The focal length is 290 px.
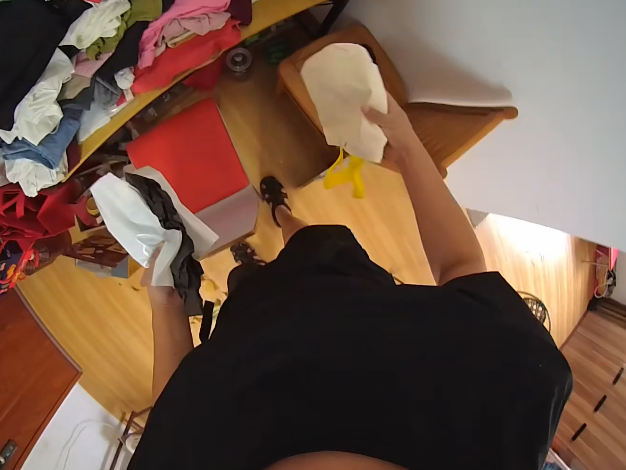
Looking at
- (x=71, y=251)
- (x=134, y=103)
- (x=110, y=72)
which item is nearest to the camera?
(x=110, y=72)

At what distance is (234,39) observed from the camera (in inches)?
23.29

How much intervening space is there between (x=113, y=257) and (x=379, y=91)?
1.23 metres

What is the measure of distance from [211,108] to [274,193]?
539 millimetres

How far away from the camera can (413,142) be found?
1.517 ft

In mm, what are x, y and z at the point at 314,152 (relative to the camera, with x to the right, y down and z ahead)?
(10, -413, 1421)

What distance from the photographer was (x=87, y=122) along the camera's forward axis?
544 millimetres

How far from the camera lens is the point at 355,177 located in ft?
1.94

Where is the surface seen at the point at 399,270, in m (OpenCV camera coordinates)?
(0.516, 0.208, 1.664)

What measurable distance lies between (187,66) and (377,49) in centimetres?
75.0

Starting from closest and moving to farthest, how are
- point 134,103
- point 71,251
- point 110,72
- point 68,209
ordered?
1. point 110,72
2. point 134,103
3. point 68,209
4. point 71,251

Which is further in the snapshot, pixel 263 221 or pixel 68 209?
pixel 263 221

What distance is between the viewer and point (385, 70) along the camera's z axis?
995 mm

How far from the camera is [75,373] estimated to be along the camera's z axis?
134.2cm

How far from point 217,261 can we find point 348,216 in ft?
2.41

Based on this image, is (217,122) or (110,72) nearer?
(110,72)

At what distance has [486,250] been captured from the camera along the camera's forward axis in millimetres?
1830

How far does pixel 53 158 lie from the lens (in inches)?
18.50

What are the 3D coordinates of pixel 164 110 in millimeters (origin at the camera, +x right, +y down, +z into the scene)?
(-708, -610, 1189)

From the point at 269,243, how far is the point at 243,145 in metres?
0.52

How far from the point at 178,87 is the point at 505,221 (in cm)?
222.4

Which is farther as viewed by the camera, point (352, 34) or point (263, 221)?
point (263, 221)

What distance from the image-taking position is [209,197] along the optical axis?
0.94 meters
